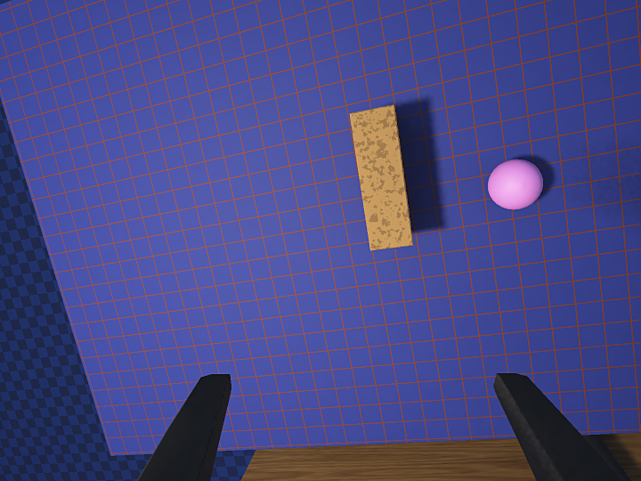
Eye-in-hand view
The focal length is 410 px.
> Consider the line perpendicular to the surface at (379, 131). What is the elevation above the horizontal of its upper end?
about 90 degrees
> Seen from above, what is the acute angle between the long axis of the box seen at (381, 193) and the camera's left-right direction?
about 80 degrees
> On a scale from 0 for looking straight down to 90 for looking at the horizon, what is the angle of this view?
about 16 degrees
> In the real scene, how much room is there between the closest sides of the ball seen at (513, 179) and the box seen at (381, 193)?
about 6.4 cm
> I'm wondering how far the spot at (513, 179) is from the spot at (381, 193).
about 10.0 cm
